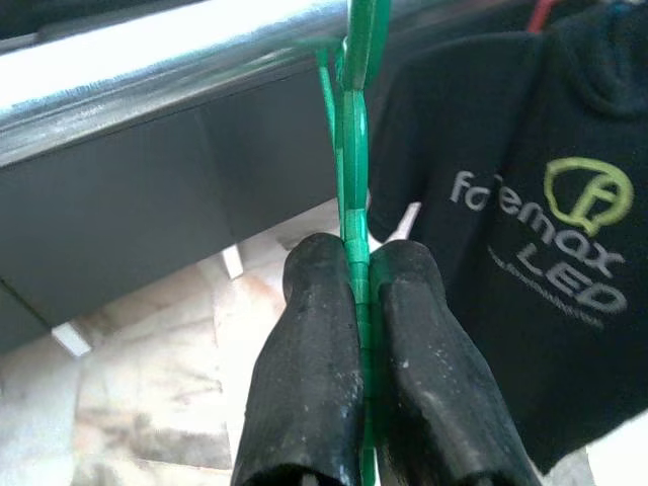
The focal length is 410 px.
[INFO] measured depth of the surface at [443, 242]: 0.467 m.
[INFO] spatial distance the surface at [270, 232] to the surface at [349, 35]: 1.107 m.
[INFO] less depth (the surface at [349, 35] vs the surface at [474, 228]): The surface at [349, 35].
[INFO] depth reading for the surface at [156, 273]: 0.815 m.
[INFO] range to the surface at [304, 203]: 0.927 m.
